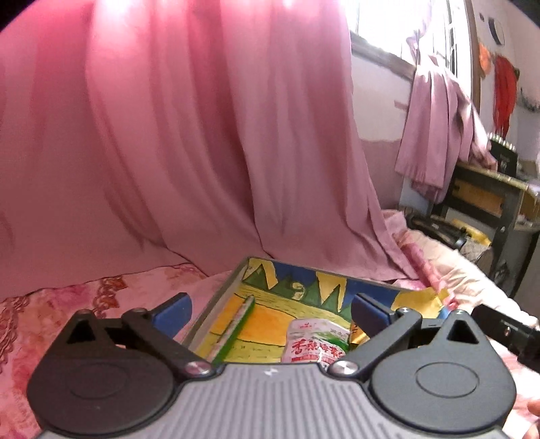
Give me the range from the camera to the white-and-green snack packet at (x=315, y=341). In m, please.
0.288 m
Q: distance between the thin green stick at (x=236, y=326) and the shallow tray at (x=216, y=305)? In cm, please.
4.1 cm
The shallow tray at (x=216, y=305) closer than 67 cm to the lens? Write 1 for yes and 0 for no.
1
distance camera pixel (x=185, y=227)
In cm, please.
48.3 cm
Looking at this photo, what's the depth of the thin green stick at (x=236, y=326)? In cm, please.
31.7 cm
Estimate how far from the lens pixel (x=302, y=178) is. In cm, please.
56.5 cm
